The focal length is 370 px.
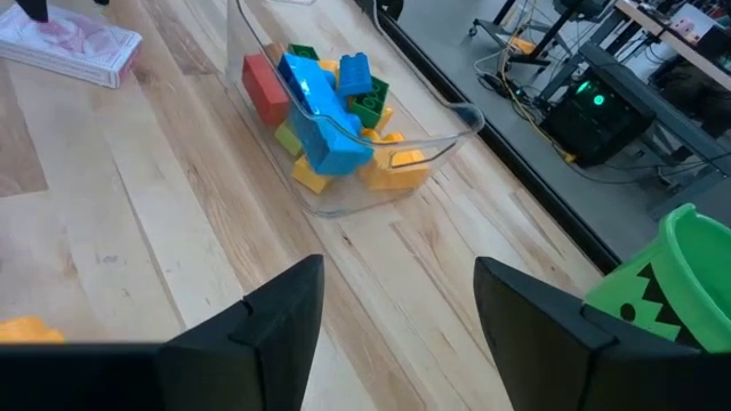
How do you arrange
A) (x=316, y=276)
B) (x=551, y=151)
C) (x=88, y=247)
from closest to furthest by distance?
(x=316, y=276)
(x=88, y=247)
(x=551, y=151)

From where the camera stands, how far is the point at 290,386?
0.08 m

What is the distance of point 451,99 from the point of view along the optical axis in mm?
565

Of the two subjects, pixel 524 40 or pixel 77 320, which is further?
pixel 524 40

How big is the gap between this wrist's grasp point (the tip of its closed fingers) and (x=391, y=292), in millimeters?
221

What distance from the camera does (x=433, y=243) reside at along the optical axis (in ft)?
1.24

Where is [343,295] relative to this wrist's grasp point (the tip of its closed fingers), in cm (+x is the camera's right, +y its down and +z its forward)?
(-2.8, 5.3, 19.3)

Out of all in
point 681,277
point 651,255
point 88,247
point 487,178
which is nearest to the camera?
point 88,247

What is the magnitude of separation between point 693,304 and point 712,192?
3.38 meters

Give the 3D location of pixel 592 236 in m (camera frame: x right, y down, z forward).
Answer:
(0.293, 0.039, 0.475)

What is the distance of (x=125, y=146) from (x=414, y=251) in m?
0.27

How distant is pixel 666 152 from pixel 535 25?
157.7 centimetres

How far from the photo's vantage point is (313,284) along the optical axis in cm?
8.9

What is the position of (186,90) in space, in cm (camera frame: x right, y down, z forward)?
(-17.7, -11.5, 36.8)

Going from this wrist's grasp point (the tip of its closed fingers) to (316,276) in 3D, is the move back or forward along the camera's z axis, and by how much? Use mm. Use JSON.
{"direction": "back", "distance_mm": 17}

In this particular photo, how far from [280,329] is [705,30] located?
3225 millimetres

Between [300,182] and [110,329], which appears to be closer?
[110,329]

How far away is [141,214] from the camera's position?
274mm

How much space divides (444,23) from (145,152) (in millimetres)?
3497

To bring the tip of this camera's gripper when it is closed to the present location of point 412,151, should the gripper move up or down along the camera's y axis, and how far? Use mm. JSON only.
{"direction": "up", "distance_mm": 64}

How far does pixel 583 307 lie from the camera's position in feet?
0.24

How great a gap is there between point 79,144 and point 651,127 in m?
3.81

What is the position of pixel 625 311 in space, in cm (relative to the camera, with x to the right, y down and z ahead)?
(23.0, 9.2, 32.6)

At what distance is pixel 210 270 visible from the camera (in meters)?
0.27

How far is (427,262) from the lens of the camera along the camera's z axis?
0.36 metres

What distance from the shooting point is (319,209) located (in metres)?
0.34

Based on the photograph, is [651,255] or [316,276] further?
[651,255]
